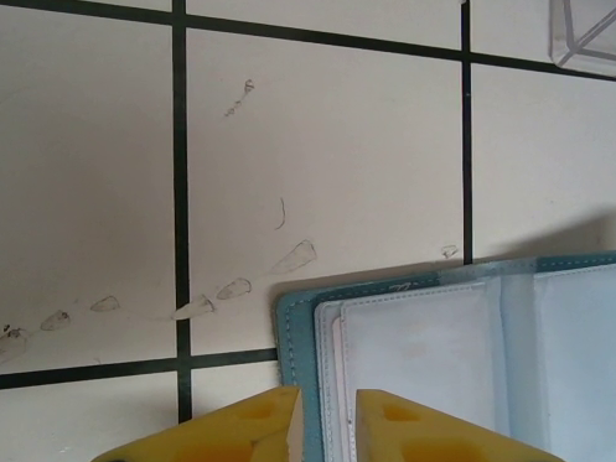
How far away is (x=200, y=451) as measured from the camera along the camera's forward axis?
0.231ft

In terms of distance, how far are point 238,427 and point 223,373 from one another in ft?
0.252

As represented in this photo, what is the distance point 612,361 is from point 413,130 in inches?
4.41

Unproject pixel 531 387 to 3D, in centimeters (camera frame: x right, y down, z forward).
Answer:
(8.1, 5.6, 17.4)

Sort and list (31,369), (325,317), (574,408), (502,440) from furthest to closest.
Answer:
(574,408)
(325,317)
(31,369)
(502,440)

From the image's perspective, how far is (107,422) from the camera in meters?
0.138

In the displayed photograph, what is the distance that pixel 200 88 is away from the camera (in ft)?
0.477

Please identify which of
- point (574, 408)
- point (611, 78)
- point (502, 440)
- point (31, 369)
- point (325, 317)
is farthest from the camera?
point (611, 78)

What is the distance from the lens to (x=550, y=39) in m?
0.187

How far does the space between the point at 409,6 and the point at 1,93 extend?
128 mm

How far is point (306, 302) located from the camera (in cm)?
15.3

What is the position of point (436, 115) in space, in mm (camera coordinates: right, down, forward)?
(45, -41, 171)

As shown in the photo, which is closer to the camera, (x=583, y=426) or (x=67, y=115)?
(x=67, y=115)

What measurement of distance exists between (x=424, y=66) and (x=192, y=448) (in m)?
0.145

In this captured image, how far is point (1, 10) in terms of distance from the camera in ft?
0.423

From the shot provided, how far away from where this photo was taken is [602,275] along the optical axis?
17.0cm

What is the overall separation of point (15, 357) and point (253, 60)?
0.350 feet

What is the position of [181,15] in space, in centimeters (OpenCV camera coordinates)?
(-3.7, -6.3, 14.4)

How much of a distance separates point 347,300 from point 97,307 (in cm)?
7.3

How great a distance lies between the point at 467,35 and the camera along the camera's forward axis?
0.575ft

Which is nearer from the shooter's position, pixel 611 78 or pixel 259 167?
pixel 259 167

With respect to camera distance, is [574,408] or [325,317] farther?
[574,408]

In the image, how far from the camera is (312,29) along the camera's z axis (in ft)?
0.513
